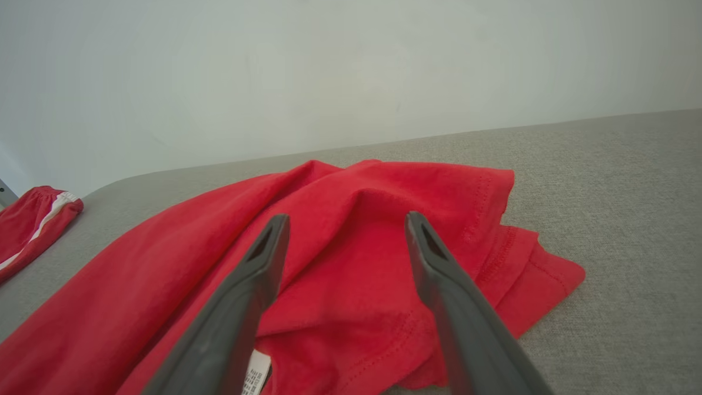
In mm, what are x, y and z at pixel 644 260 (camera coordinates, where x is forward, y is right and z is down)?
(159, 172, 37)

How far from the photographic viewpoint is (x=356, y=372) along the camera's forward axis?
0.13 metres

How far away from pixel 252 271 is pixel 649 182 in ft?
0.95

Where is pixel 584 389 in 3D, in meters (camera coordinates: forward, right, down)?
(0.121, 0.103, 0.085)

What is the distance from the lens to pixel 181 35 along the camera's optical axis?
20.08 inches

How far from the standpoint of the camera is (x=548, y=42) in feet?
1.34

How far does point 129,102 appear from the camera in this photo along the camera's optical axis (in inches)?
24.14

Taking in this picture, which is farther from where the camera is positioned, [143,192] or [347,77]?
[347,77]

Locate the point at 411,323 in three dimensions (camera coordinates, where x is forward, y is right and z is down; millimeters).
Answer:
(138, 29, 60)

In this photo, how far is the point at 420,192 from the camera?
169mm

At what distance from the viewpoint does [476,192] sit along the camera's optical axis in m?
0.16

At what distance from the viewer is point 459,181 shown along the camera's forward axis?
0.536 feet

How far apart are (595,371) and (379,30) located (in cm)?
47.4

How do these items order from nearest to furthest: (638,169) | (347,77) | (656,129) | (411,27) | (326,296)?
(326,296), (638,169), (656,129), (411,27), (347,77)

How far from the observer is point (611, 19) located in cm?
37.6

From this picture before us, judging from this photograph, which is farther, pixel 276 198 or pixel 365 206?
pixel 276 198

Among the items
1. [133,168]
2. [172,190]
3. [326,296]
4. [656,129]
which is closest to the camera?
[326,296]

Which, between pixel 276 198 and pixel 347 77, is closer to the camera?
pixel 276 198

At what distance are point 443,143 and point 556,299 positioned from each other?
226mm

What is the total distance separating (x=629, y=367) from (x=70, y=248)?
49.3 centimetres

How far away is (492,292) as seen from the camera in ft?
0.50

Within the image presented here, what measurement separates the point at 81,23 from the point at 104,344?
68.7 centimetres

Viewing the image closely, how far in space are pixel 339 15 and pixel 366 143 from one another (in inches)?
8.67
